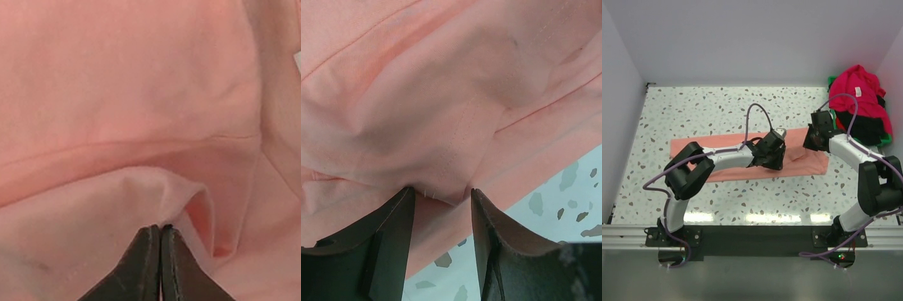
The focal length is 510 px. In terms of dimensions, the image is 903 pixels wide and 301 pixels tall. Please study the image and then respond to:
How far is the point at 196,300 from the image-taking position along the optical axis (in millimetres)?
88

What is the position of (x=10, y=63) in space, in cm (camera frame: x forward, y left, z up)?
(18.7, 5.1, 3.2)

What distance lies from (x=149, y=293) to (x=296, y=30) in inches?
4.58

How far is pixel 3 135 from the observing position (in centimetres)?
19.4

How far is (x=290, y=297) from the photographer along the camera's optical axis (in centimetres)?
18.7

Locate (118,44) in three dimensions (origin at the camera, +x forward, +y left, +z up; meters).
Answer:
(0.179, 0.011, 0.037)

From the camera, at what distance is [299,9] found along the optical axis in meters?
0.171

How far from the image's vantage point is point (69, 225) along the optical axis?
184mm

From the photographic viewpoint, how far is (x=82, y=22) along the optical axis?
181mm

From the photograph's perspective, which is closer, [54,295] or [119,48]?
[119,48]

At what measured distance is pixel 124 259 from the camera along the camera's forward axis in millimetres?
114

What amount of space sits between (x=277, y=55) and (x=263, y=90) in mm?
13

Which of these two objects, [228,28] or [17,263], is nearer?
[228,28]

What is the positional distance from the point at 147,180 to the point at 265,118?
48mm

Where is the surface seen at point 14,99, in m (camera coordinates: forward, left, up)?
(0.190, 0.050, 0.019)

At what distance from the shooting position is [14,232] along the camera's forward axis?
0.189m

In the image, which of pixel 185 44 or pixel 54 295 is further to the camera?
pixel 54 295

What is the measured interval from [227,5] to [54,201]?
0.091 m

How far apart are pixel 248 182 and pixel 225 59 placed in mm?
44

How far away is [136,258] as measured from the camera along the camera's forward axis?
11.4 centimetres
